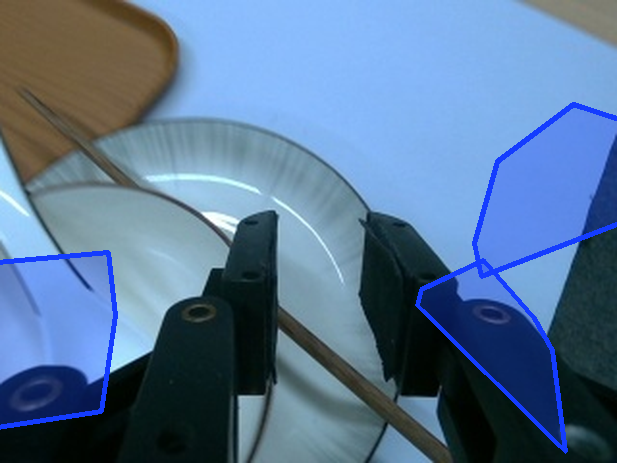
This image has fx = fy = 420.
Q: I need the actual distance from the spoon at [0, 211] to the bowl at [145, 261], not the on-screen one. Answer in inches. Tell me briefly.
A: I'd say 2.1 inches.
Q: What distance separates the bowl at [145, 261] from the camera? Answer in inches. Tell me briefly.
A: It's about 6.4 inches away.
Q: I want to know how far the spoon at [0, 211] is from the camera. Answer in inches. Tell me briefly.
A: Looks like 4.8 inches.
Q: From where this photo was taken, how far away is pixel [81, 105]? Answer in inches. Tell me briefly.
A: It's roughly 8.8 inches from the lens.
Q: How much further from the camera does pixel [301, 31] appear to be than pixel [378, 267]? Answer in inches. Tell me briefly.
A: That's about 6.7 inches.
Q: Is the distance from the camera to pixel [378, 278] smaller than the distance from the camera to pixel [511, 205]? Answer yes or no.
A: yes
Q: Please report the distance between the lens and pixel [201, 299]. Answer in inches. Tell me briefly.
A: About 2.9 inches.
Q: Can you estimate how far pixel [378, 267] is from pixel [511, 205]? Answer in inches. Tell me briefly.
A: Roughly 6.7 inches in a straight line.
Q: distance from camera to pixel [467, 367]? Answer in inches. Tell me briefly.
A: Roughly 2.6 inches.
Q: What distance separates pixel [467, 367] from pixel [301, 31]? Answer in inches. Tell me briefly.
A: Roughly 9.7 inches in a straight line.
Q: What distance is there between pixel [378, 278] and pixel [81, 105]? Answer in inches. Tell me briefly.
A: Estimated: 8.2 inches.
